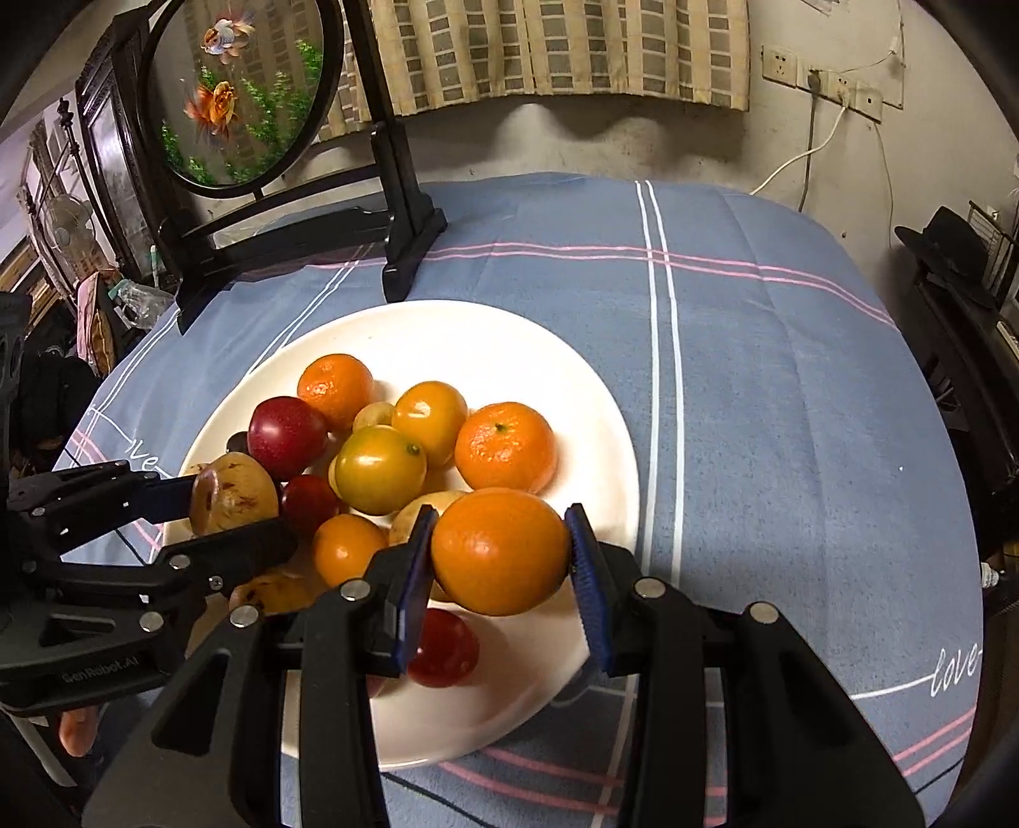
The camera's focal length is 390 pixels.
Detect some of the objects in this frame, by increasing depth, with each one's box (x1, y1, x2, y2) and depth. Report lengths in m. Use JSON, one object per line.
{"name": "red tomato", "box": [408, 608, 480, 688], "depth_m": 0.116}
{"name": "yellow-green tomato", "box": [331, 425, 427, 515], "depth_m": 0.147}
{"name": "red tomato", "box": [281, 474, 345, 538], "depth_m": 0.163}
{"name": "white plate", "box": [182, 301, 639, 769], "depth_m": 0.217}

